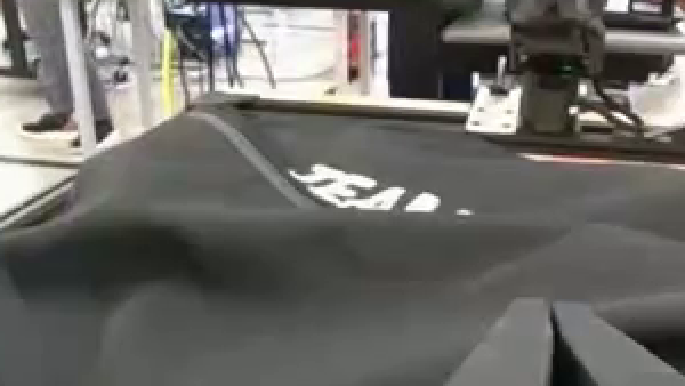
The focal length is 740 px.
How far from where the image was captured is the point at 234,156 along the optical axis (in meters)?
0.425

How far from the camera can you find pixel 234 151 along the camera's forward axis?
42.6cm

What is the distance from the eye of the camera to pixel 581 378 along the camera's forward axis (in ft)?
0.263

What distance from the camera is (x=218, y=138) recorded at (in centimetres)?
44.3

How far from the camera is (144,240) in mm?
311

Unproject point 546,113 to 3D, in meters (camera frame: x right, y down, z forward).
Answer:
(0.195, -0.076, 0.684)

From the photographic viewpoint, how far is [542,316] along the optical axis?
0.312 feet

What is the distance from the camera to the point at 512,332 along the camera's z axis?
0.089 metres

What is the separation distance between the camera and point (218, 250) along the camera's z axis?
11.91 inches

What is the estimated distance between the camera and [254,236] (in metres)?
0.302
